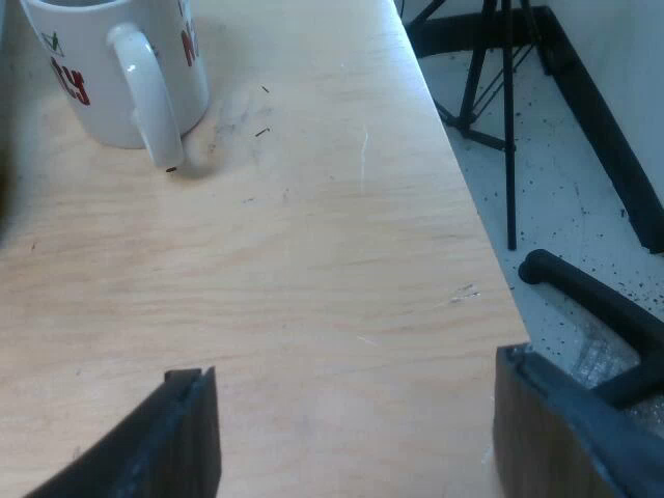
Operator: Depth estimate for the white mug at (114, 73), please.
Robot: 33.3 centimeters
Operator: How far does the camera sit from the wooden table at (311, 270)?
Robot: 33.6 centimeters
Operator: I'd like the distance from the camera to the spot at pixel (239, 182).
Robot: 37.0 centimeters
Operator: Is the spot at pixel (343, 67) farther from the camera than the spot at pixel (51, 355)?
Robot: Yes
